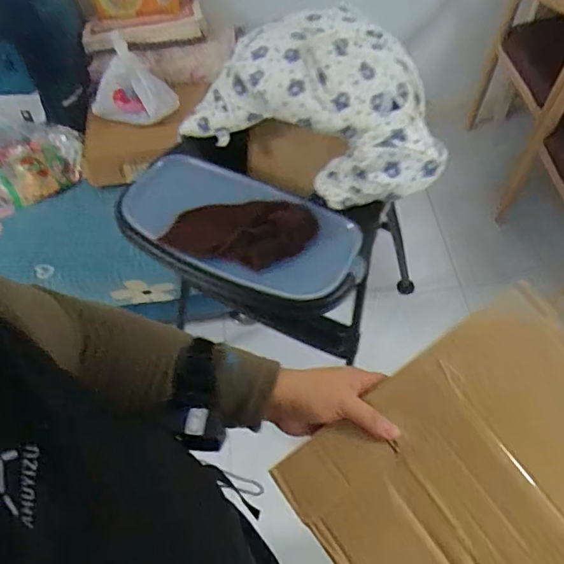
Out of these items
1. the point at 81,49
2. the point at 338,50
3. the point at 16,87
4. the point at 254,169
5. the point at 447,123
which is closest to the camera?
the point at 338,50

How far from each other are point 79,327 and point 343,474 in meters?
0.258

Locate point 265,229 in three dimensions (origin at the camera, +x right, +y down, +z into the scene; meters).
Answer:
(-0.028, -0.086, 0.815)

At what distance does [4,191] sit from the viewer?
1283 millimetres

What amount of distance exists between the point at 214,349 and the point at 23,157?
1042mm

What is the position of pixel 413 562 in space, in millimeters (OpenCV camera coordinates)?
(112, 239, 423)

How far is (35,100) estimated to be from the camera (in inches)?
48.57

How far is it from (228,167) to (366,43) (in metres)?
0.328

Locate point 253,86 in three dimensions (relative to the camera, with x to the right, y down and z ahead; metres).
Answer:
(-0.048, -0.321, 0.817)

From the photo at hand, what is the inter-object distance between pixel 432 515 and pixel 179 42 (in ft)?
4.367

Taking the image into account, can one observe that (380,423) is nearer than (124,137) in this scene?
Yes

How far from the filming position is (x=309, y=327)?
110.9 centimetres

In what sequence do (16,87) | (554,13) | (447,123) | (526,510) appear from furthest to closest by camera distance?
(447,123), (554,13), (16,87), (526,510)

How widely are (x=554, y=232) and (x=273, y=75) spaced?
1.082 m

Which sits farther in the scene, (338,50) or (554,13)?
(554,13)

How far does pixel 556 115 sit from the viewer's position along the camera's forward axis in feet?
4.445

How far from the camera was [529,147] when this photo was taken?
1.512m

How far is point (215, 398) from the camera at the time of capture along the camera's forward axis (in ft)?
1.413

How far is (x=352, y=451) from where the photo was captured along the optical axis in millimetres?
444

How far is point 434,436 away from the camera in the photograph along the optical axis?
17.51 inches

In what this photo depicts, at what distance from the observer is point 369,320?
5.255 ft

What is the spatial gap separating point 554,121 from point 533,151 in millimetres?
148

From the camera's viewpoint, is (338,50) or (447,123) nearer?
(338,50)
